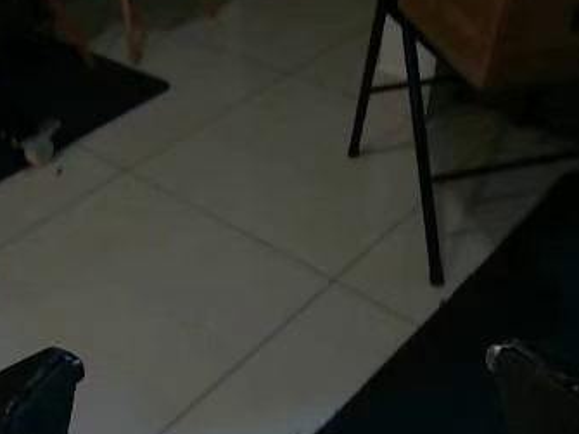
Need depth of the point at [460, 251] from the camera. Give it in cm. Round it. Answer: 128 centimeters
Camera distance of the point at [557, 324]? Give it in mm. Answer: 1129 millimeters
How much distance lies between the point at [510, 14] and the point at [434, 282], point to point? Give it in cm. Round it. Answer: 48 centimeters
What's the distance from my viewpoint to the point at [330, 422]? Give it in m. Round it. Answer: 0.99 meters
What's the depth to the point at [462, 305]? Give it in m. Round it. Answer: 1.17 meters
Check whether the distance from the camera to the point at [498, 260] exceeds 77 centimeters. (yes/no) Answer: yes
